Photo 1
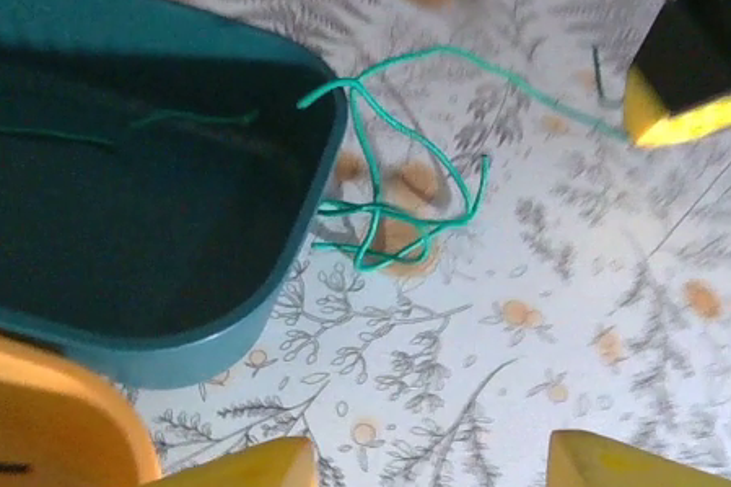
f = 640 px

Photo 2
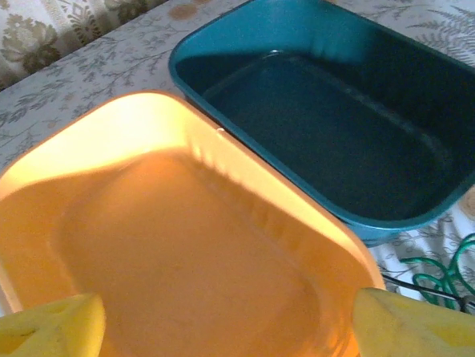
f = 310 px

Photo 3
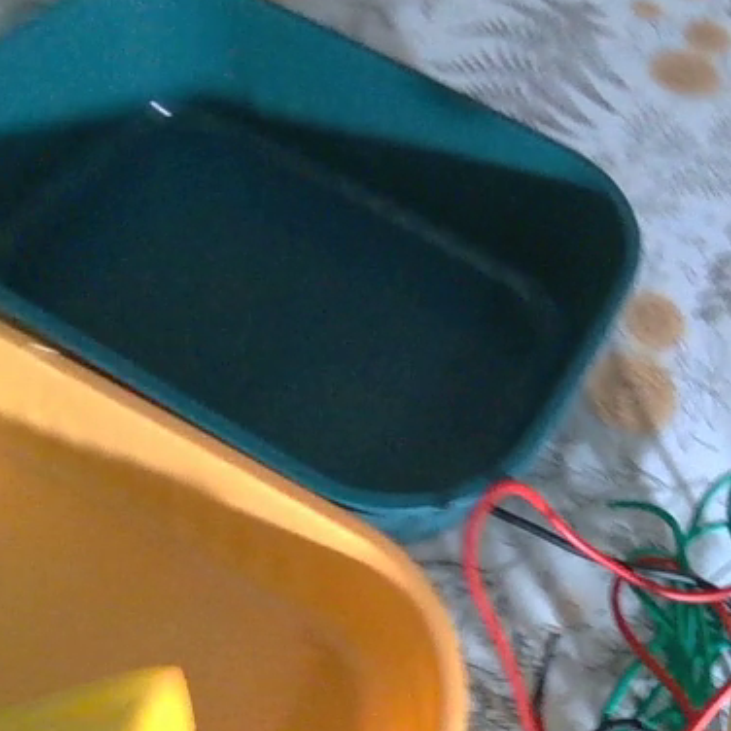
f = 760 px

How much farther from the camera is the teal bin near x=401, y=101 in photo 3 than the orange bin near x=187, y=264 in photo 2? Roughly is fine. 6 centimetres
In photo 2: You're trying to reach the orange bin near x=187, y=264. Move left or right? left
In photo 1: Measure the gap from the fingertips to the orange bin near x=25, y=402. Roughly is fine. 18 centimetres
